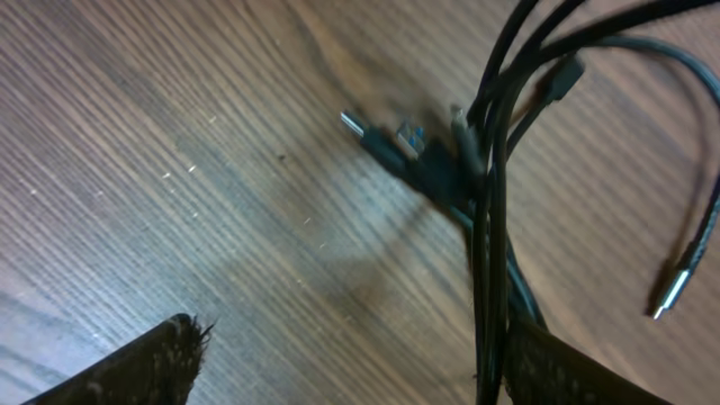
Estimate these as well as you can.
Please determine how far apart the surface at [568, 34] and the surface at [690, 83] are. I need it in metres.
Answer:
0.074 meters.
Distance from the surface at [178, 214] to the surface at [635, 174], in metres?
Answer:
0.220 meters.
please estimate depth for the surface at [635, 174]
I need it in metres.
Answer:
0.183 meters.
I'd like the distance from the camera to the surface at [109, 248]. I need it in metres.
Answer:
0.152 meters.
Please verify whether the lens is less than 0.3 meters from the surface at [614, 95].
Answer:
Yes.
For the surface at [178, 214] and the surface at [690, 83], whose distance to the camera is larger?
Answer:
The surface at [690, 83].
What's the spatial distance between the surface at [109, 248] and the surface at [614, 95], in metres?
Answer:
0.245 meters.
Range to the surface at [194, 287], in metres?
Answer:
0.157 meters.
